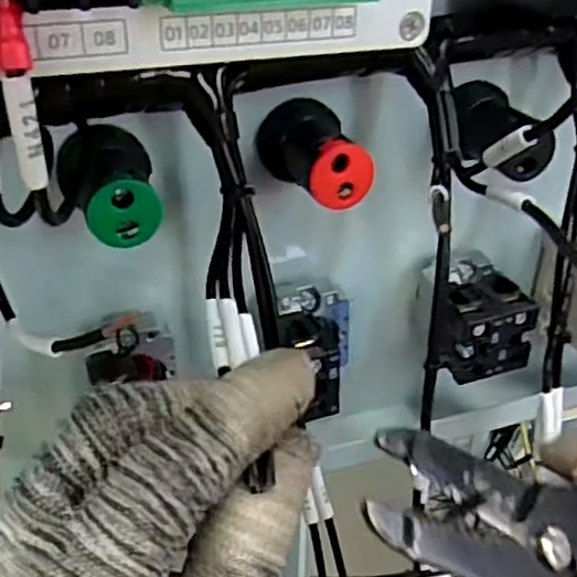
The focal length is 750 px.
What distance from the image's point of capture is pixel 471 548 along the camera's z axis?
0.16m

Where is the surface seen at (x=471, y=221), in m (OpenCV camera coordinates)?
(0.072, -0.027, 0.296)

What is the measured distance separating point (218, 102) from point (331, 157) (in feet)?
0.12

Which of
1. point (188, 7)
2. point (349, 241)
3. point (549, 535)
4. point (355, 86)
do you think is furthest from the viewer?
point (349, 241)

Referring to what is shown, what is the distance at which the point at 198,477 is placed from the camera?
15.9cm

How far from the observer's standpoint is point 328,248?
0.28m

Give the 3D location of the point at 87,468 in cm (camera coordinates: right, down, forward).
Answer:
(-4.6, 4.1, 16.9)

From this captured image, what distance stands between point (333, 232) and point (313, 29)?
125mm

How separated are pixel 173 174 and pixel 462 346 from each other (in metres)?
0.12

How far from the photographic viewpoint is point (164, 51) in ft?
0.48

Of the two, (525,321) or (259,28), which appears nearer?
(259,28)

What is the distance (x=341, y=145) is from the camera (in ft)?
0.72

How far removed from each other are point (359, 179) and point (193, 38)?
0.295ft

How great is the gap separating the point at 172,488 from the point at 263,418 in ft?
0.08

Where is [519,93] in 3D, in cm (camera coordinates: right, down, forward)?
(8.4, -7.2, 27.6)

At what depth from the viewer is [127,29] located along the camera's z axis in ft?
0.47

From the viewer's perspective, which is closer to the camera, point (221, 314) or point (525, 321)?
point (221, 314)

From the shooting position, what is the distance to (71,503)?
0.550ft

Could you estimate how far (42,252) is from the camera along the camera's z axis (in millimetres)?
237

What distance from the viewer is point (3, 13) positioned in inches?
4.95

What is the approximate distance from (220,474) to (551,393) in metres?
0.17

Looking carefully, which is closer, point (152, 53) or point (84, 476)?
point (152, 53)

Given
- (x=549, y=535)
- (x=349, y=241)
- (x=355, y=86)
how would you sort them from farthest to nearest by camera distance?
(x=349, y=241) > (x=355, y=86) > (x=549, y=535)
